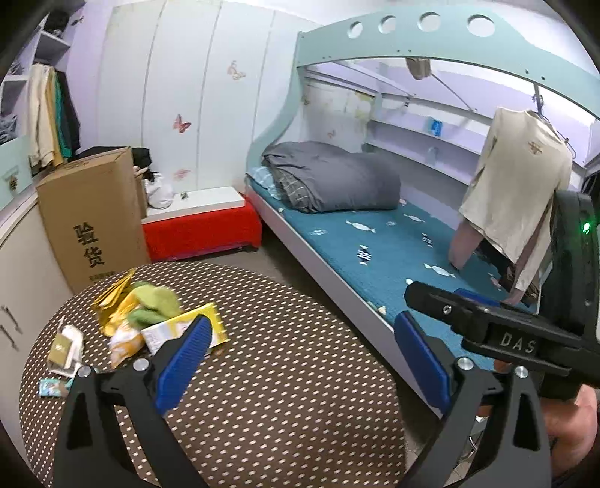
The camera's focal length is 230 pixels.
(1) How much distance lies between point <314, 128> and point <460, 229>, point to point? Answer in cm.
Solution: 136.1 centimetres
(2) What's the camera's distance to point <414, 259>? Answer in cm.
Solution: 105.3 centimetres
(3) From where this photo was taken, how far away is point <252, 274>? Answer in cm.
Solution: 39.8 centimetres
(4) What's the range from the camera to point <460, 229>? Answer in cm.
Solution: 90.0 centimetres
